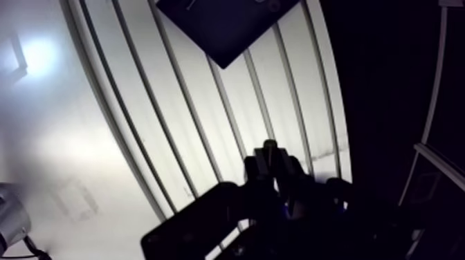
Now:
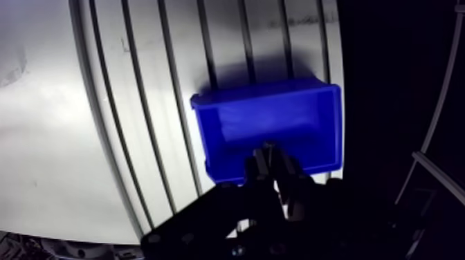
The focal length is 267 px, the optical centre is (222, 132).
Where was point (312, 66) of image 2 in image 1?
hidden
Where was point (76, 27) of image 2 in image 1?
[141, 182]
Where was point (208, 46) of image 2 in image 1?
hidden
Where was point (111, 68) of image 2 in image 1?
[179, 207]
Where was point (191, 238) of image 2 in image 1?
on the gripper
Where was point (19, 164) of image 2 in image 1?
out of view
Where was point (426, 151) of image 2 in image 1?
[426, 141]
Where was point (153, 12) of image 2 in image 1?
[207, 167]
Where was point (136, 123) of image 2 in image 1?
hidden
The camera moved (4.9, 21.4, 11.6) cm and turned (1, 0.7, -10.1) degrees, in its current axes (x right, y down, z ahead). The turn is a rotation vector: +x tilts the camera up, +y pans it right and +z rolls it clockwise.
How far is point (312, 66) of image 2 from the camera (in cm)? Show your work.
Match in image 1: hidden, so can't triangulate
Depth ≈ 32.3 cm
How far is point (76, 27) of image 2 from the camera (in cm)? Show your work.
Match in image 1: (141, 182)
Lens distortion: too large to triangulate
Depth ≈ 30.9 cm
